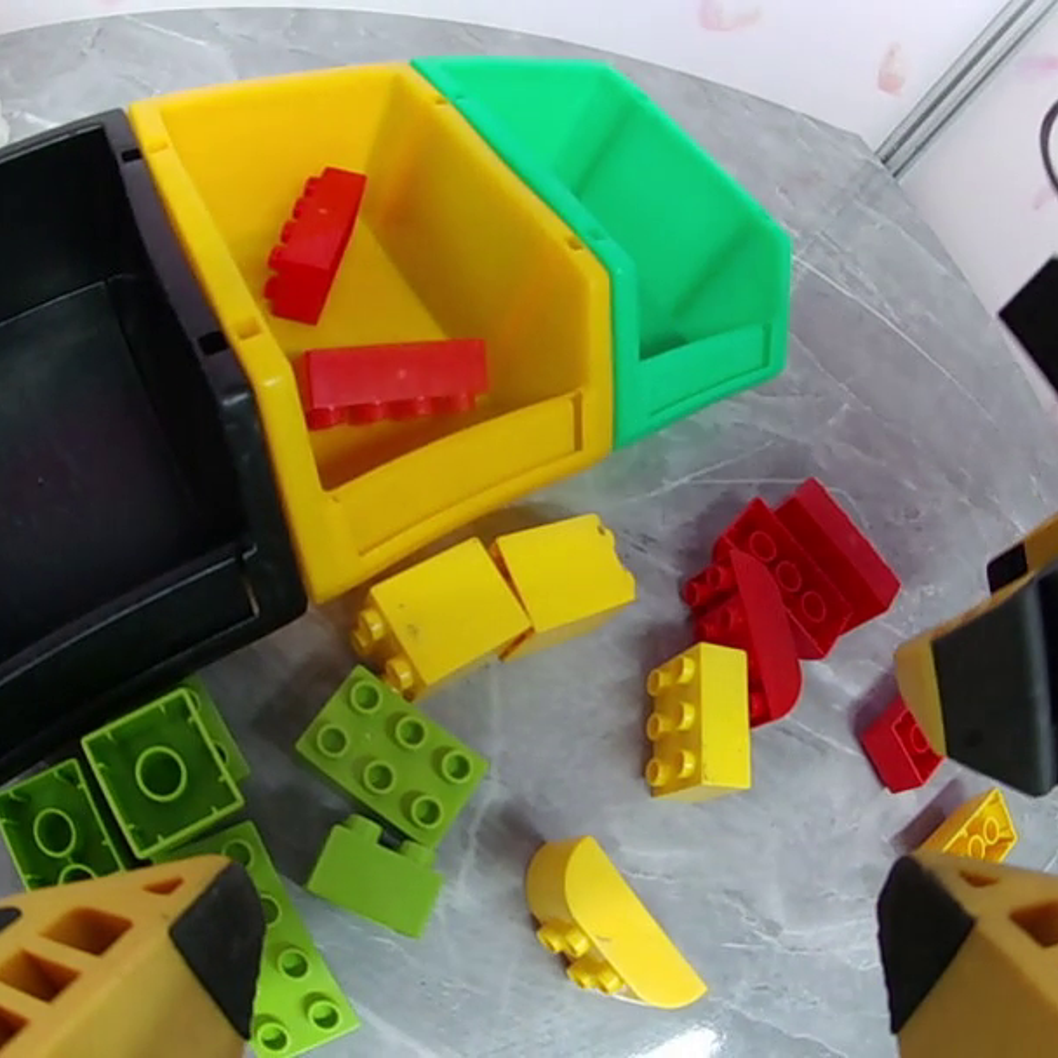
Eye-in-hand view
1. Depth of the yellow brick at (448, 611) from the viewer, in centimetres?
20.6 cm from the camera.
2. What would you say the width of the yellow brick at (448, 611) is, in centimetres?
That'd be about 3.3 cm.
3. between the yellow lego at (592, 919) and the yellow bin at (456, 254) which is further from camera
The yellow bin is the farther one.
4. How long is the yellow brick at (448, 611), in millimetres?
About 49 mm.
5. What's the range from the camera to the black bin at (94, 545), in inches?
It's 7.6 in away.
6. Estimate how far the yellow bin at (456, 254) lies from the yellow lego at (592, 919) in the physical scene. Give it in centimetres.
Looks like 23.2 cm.
